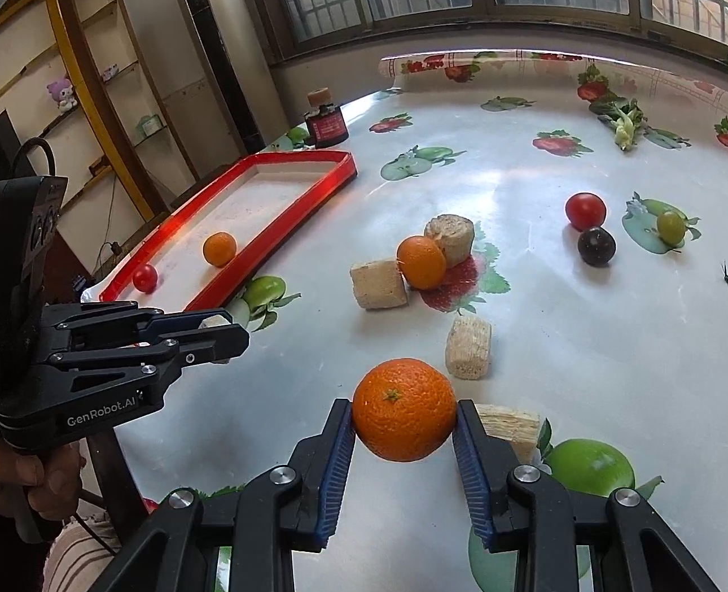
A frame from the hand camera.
The distance between the lens and the orange near <404, 417> is 4.0 inches.
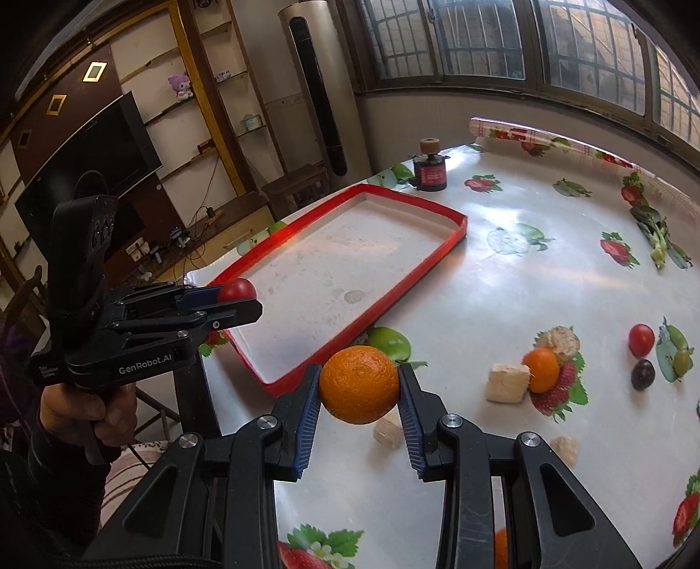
The distance between the lens and the tabletop near <516, 280> is 10.1 inches.
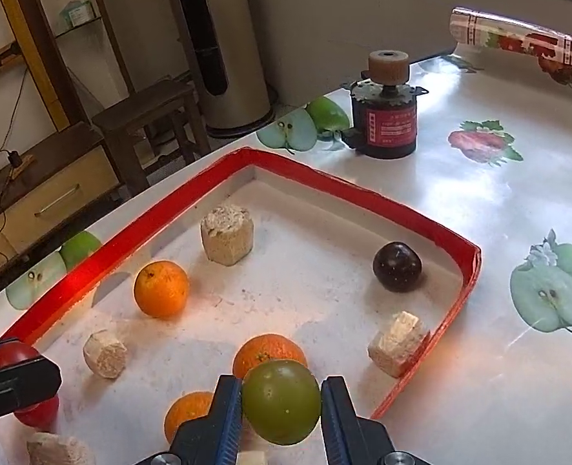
The distance between the lens and the green fruit near <283, 401> is 4.4 inches.
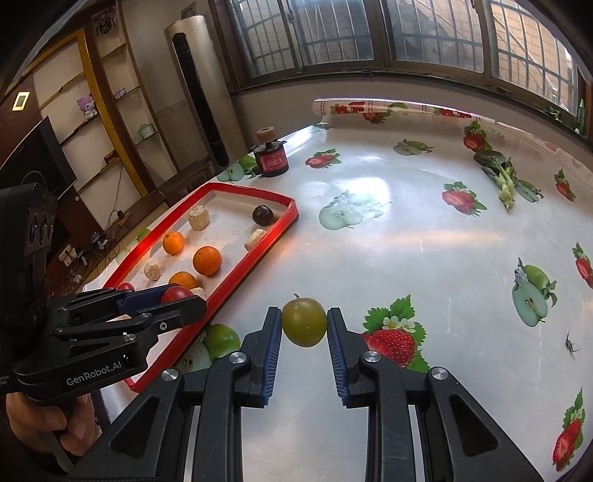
The distance between the lens and the green fruit near <303, 322> is 4.5 inches.
